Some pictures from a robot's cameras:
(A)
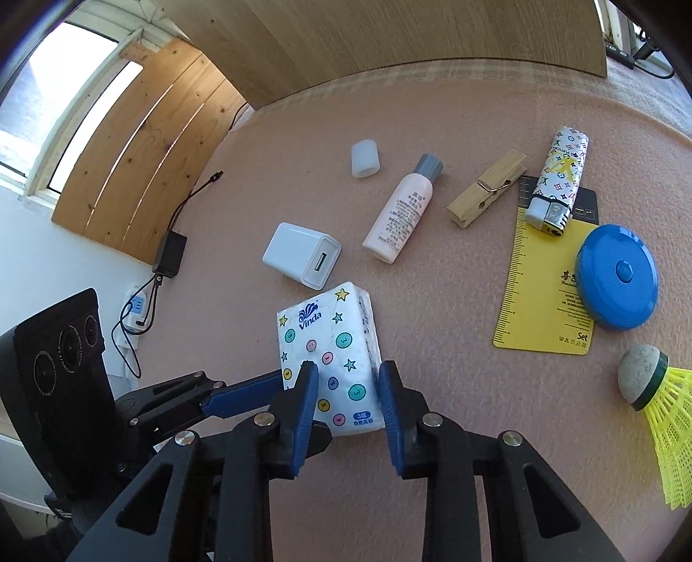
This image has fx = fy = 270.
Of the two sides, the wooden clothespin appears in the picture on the right.
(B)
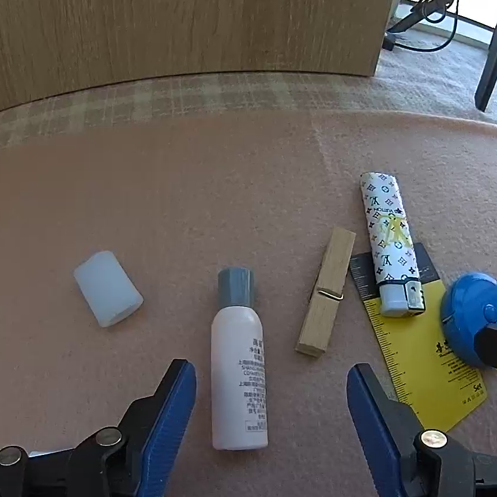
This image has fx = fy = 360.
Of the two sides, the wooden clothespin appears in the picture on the right.
